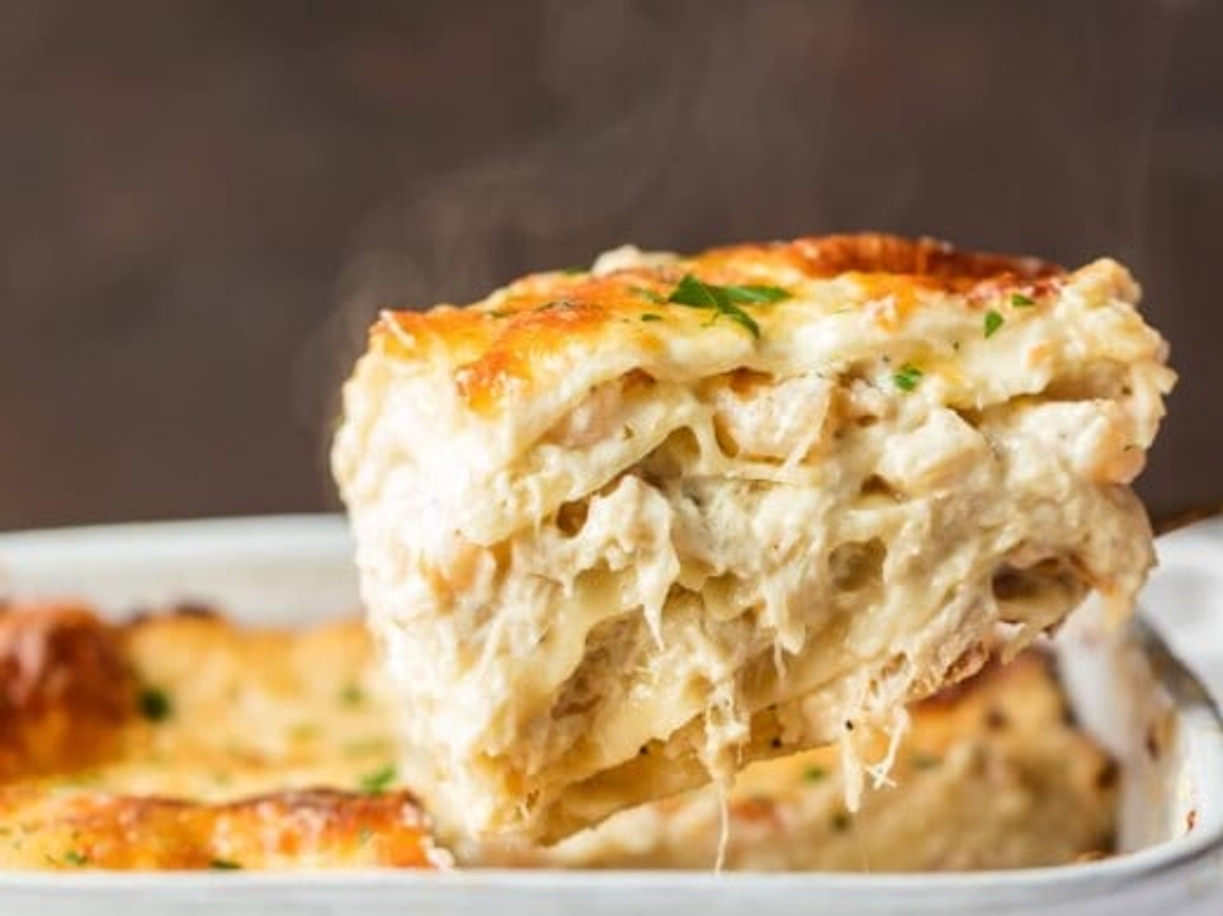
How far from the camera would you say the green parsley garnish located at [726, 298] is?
441 mm

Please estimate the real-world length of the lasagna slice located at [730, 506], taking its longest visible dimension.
98 mm

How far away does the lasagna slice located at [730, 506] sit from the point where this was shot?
428 mm

